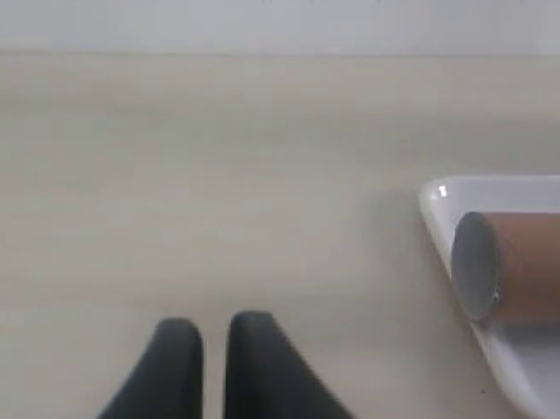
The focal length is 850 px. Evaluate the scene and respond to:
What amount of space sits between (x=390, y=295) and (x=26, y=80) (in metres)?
0.341

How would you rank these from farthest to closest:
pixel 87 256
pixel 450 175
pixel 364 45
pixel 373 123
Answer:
pixel 364 45 → pixel 373 123 → pixel 450 175 → pixel 87 256

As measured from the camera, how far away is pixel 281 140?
22.29 inches

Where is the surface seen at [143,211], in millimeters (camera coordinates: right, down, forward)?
(-79, 1, 487)

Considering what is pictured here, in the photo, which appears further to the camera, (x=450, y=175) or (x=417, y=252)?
(x=450, y=175)

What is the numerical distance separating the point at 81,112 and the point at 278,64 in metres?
0.169

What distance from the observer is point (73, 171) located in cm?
51.8

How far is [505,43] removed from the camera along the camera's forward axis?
69.5cm

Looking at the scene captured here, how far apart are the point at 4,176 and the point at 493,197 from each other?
0.963 ft

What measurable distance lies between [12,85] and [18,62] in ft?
0.141

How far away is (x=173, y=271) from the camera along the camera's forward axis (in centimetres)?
44.1

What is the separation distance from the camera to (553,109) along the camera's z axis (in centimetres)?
62.6

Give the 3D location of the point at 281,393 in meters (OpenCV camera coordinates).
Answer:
(0.000, 0.020, 0.093)

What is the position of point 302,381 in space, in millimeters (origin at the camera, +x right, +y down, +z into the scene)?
(2, 19, 97)

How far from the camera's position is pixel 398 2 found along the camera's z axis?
2.190 feet

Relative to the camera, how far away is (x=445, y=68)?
2.231 feet

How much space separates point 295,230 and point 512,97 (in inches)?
9.70

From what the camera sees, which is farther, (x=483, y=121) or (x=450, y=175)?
(x=483, y=121)

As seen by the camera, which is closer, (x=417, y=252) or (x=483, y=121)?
(x=417, y=252)

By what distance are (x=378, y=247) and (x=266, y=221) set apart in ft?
0.212

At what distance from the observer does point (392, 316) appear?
0.423 meters

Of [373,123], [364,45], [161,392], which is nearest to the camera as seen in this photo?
[161,392]

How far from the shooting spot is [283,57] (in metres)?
0.684
